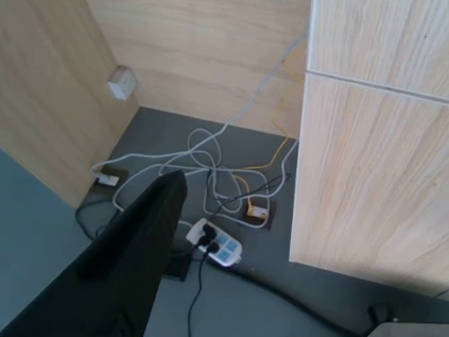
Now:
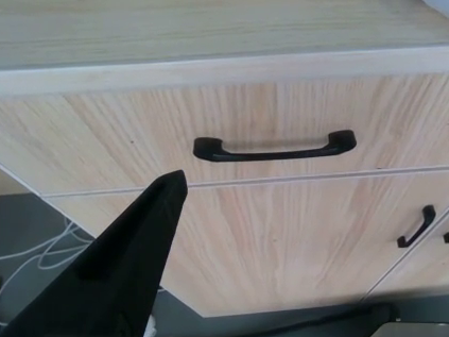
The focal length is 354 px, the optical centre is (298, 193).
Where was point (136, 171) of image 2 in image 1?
[400, 67]
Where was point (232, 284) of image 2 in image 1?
[352, 226]
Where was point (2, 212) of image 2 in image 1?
[143, 120]
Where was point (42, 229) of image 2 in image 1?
[171, 143]
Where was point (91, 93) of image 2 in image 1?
out of view
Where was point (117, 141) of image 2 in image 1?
[415, 32]
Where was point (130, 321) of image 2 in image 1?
on the gripper
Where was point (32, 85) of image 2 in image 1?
out of view
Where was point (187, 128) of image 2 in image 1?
out of view
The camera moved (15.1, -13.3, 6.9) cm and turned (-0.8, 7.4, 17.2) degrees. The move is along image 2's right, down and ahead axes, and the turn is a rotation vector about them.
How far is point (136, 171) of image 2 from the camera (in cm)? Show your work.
Match in image 1: (400, 67)
Lens distortion: small
Without the rotation = (400, 67) rotated by (0.8, -7.4, -17.2) degrees = (312, 47)
Parallax in x = 312 - 136 = 176 px
Pixels from centre = 312 - 298 = 14 px
Depth = (focal length * move right - pixels from centre * move ahead) / parallax = (354 * 15.1 - 14 * 6.9) / 176 = (5345.4 - 96.6) / 176 = 5248.8 / 176 = 29.8 cm
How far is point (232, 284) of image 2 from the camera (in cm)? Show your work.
Match in image 1: (352, 226)
Lens distortion: small
Without the rotation = (352, 226) rotated by (0.8, -7.4, -17.2) degrees = (313, 210)
Parallax in x = 313 - 232 = 81 px
Pixels from centre = 313 - 298 = 15 px
Depth = (focal length * move right - pixels from centre * move ahead) / parallax = (354 * 15.1 - 15 * 6.9) / 81 = (5345.4 - 103.5) / 81 = 5241.9 / 81 = 64.7 cm
